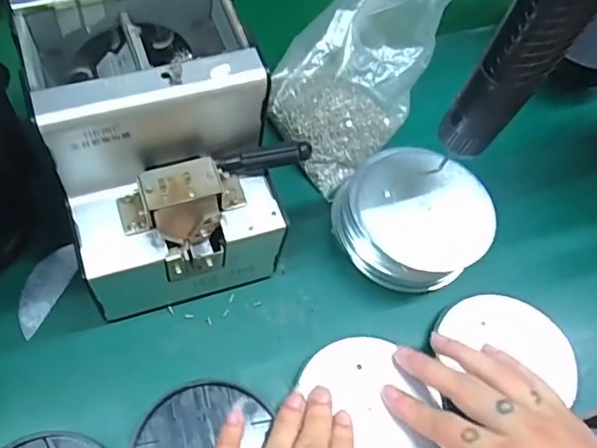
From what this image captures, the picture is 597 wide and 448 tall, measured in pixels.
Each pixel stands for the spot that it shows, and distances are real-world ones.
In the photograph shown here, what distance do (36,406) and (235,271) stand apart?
6.29 inches

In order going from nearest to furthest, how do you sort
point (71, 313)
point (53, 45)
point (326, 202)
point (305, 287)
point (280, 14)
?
1. point (53, 45)
2. point (71, 313)
3. point (305, 287)
4. point (326, 202)
5. point (280, 14)

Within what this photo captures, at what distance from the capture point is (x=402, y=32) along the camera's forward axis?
44.7 cm

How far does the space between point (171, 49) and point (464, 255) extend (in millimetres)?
243

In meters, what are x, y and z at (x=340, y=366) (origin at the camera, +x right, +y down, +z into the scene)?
(0.027, 0.096, 0.350)

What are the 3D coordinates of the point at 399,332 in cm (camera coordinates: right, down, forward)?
(6.9, 7.7, 37.6)

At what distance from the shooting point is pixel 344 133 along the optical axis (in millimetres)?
437

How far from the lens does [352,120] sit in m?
0.441

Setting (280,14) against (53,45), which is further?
(280,14)

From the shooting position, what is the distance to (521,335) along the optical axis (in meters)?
0.386

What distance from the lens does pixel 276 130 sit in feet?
1.459

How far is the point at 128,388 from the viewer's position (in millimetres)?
334

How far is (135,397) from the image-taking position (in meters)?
0.331

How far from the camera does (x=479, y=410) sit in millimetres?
314

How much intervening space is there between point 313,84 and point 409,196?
13.3 centimetres

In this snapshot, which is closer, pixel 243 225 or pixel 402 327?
pixel 243 225

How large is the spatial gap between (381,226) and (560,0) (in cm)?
15.9

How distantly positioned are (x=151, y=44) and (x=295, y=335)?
0.220 meters

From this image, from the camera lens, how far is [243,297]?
0.373 m

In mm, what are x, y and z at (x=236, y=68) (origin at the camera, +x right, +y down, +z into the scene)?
(-34, -82, 284)

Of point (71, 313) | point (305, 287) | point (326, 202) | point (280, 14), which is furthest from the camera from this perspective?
point (280, 14)

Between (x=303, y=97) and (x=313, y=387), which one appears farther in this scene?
(x=303, y=97)

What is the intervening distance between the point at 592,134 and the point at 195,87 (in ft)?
1.251
